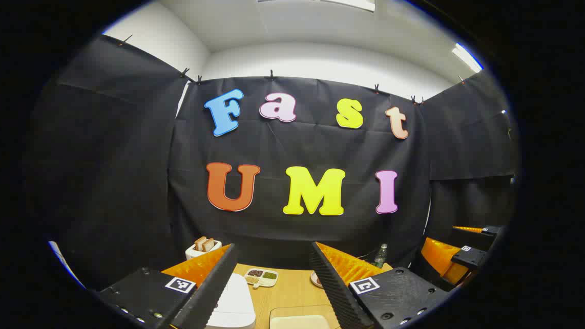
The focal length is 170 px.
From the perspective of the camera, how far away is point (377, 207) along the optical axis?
84.3 cm

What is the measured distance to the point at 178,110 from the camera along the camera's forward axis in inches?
34.04

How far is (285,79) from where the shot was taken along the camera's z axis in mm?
982

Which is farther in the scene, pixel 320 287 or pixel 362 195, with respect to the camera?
pixel 362 195

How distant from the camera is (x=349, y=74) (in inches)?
41.68

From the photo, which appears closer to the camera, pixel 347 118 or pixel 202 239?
pixel 202 239

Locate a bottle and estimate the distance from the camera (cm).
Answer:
[381,255], 57.5 cm

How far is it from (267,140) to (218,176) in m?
0.365

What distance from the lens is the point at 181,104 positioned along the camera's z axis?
2.877 feet

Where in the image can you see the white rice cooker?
(231, 307)

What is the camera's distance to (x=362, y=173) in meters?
0.897

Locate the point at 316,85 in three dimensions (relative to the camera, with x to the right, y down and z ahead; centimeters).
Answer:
(17.3, -60.7, 97.4)

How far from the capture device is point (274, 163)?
90.5cm

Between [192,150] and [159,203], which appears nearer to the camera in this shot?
[159,203]

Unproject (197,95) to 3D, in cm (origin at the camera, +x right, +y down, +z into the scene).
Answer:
(-65.8, -57.6, 92.3)

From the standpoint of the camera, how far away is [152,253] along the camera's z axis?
1.728 ft

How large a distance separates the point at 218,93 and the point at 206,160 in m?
0.527

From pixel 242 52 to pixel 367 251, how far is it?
2.118 meters

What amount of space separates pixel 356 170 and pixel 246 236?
0.754 metres
